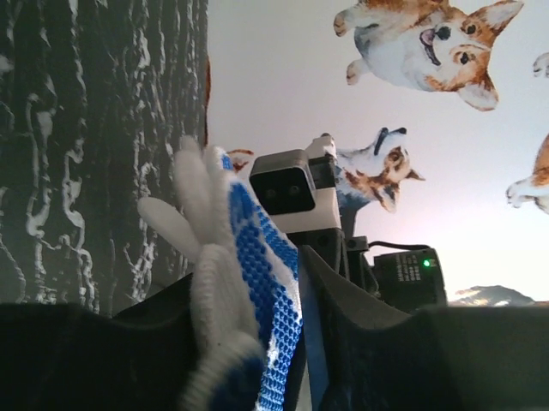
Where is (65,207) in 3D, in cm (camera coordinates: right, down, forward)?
(-17.1, -0.1, 28.1)

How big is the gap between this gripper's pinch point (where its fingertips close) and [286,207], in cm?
10.4

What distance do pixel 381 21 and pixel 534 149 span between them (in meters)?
0.393

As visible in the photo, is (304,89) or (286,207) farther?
(304,89)

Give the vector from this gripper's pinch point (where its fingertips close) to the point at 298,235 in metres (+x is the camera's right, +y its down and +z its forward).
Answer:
(0.022, -0.001, 0.078)

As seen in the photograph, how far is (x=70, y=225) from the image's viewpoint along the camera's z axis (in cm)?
29.1

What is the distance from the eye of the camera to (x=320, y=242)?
215mm

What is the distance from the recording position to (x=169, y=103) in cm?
48.0

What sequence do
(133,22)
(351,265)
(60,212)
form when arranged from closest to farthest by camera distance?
1. (351,265)
2. (60,212)
3. (133,22)

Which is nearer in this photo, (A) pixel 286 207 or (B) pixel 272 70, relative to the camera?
(A) pixel 286 207

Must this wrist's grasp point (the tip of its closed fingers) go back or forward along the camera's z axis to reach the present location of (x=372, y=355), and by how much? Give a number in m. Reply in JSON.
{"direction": "back", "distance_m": 0.114}

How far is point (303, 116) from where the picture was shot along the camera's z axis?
692mm

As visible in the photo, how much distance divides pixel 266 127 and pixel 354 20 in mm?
271

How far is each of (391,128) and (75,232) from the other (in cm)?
59.9

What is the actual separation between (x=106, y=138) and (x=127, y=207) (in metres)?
0.088

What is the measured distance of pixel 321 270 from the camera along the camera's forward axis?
108 millimetres

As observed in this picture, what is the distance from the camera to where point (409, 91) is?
0.667 metres

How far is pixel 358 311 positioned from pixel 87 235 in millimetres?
306

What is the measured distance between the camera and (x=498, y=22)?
0.627 meters

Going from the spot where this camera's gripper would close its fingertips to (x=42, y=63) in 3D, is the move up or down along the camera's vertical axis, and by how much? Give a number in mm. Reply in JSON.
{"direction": "up", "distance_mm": 125}

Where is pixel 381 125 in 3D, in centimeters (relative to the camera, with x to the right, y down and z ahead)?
(23.0, -16.9, 68.1)

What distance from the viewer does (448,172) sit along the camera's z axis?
2.236 ft

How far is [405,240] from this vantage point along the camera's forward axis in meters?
0.712

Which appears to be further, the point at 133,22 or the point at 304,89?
the point at 304,89

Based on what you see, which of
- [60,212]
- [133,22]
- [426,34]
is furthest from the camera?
[426,34]

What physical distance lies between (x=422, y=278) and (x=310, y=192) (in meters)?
0.119

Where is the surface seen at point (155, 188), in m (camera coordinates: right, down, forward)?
(-0.154, -0.027, 0.460)
